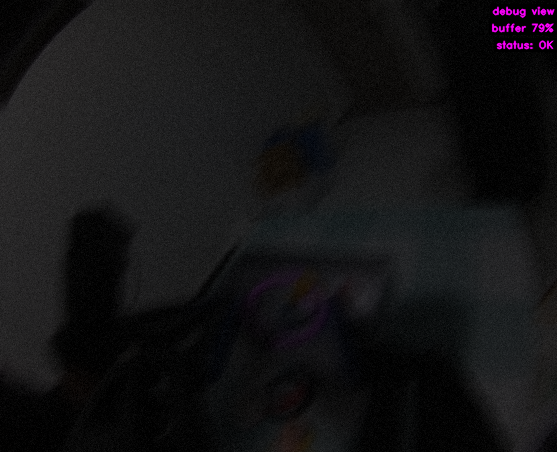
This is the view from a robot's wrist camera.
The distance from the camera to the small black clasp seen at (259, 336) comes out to 0.109 metres.
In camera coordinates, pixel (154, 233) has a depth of 0.866 metres.
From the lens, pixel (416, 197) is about 0.813 metres away.
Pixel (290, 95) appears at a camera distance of 1.447 metres.
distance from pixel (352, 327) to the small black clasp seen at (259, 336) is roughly 0.052 metres
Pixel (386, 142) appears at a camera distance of 1.286 metres.
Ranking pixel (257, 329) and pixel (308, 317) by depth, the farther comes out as pixel (308, 317).
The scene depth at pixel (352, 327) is 0.083 metres.
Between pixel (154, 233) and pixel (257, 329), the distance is 0.963 metres.
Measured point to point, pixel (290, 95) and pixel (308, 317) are 1.769 metres apart.
